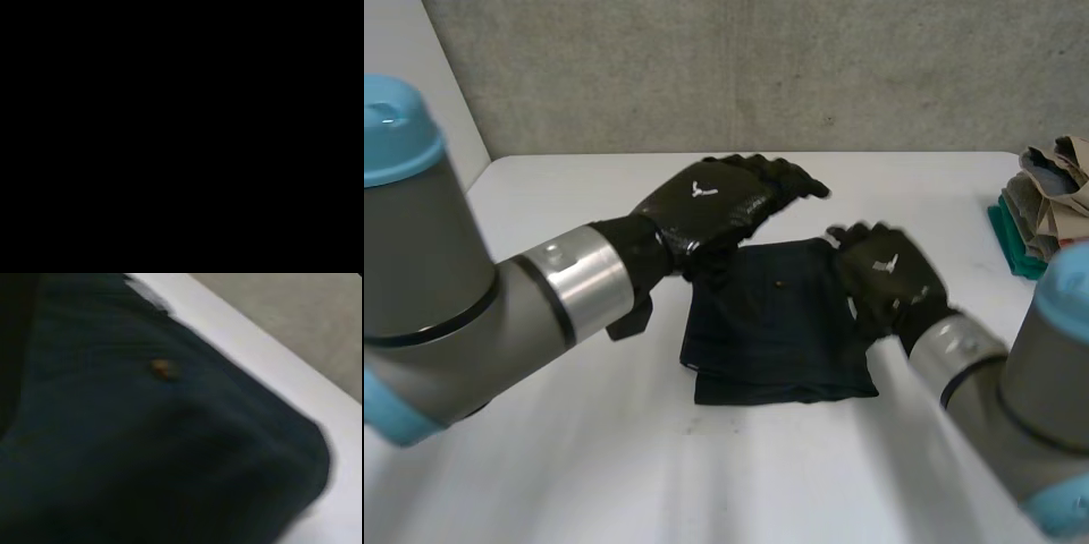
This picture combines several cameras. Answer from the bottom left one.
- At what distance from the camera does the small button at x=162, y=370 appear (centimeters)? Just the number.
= 26.1
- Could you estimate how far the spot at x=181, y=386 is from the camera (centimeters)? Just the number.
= 25.5
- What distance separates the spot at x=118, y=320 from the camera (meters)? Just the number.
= 0.291
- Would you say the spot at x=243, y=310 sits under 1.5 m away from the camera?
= Yes.
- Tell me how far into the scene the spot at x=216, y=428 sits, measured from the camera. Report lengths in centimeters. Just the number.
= 23.8
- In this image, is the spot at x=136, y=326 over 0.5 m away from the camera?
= No.
